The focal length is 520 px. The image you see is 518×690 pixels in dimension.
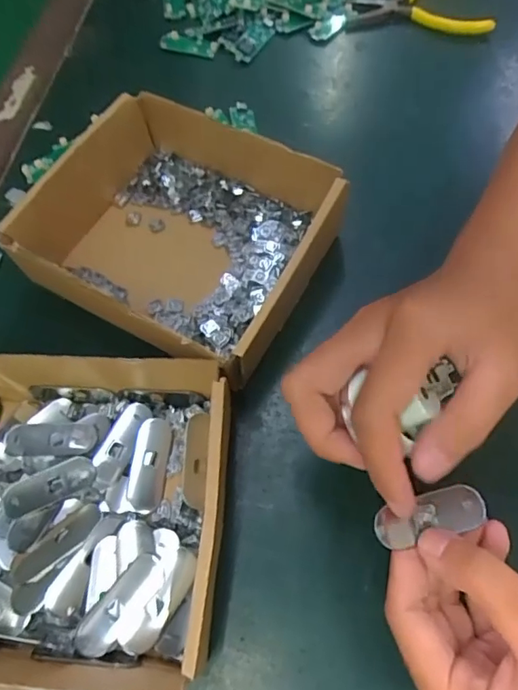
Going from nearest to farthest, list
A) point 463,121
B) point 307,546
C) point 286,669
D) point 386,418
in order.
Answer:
1. point 386,418
2. point 286,669
3. point 307,546
4. point 463,121

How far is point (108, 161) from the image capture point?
0.358 metres

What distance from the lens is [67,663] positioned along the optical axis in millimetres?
232

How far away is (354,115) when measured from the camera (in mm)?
415

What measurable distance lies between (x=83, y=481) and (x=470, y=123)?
1.251 feet

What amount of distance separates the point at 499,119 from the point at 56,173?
1.092 ft

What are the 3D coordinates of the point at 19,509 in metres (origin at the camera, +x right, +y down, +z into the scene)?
(-0.125, 0.086, 0.274)

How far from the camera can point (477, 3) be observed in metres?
0.475

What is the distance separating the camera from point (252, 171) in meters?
0.349

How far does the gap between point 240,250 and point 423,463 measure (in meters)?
0.194

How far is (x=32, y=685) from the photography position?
0.671 feet

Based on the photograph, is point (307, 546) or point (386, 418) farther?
point (307, 546)

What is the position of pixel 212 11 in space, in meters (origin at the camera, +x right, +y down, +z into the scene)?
(-0.040, -0.293, 0.454)

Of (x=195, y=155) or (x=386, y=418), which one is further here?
(x=195, y=155)

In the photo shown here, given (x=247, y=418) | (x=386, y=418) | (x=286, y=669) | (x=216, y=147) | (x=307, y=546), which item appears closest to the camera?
(x=386, y=418)

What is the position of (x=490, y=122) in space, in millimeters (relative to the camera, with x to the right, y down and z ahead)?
(182, -175, 407)

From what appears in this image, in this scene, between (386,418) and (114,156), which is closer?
(386,418)

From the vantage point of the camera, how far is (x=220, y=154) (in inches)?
13.87

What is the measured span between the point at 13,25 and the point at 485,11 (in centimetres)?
94.4

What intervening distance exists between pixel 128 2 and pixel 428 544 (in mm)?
518

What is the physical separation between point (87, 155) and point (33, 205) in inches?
2.06

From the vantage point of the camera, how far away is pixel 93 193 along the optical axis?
35.9 centimetres

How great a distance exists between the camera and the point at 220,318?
0.320 meters
